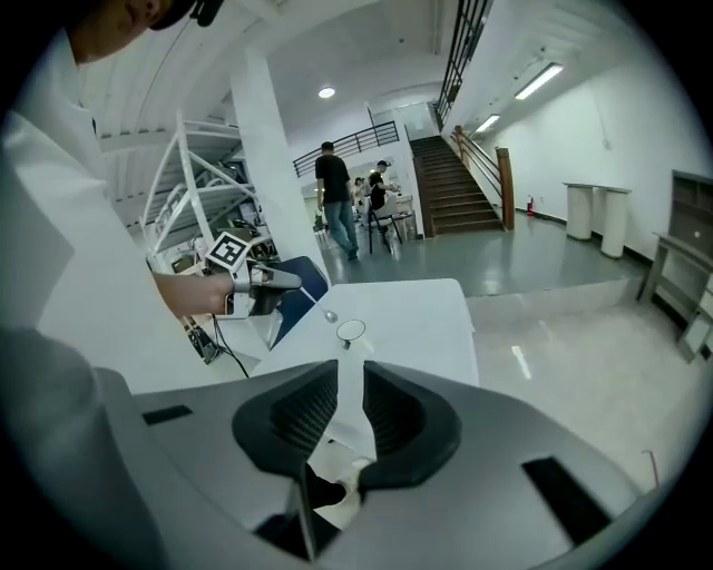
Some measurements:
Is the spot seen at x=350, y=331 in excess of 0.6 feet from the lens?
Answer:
Yes.
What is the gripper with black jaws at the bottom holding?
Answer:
Nothing.
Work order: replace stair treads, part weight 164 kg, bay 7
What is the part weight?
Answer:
164 kg
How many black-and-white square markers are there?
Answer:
There is one black-and-white square marker.
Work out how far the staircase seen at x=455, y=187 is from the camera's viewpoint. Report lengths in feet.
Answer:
10.5 feet.
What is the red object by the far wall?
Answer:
It looks like a fire extinguisher.
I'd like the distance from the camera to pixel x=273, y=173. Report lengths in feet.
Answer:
3.4 feet.
